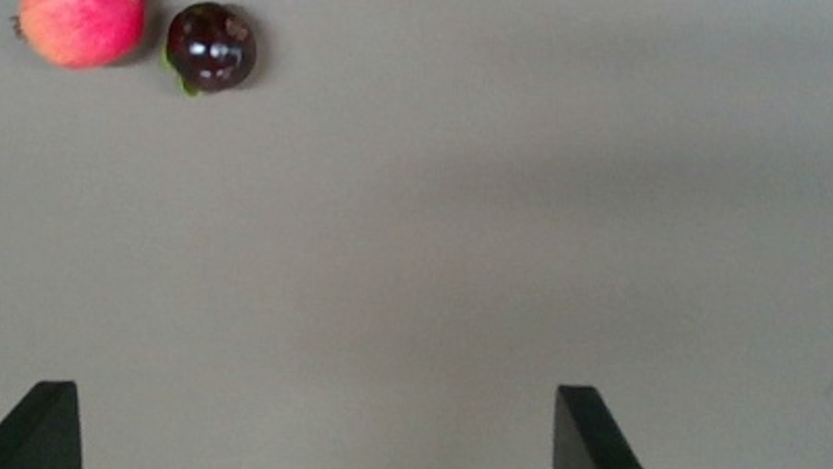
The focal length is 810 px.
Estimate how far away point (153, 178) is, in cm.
59.6
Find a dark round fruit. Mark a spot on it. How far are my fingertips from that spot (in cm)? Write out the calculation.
Where the fingertips would meet: at (316, 426), depth ≈ 16.4 cm
Dark round fruit: at (209, 40), depth ≈ 52.5 cm
Forward = object depth - fingertip depth = 52.5 - 16.4 = 36.1 cm
Right of the fingertips ≈ -9.2 cm
Down from the fingertips ≈ -11.5 cm
Distance = √(forward² + right² + down²) = √(36.1² + (-9.2)² + (-11.5)²) = 39.0 cm
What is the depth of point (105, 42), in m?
0.520
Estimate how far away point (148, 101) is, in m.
0.585
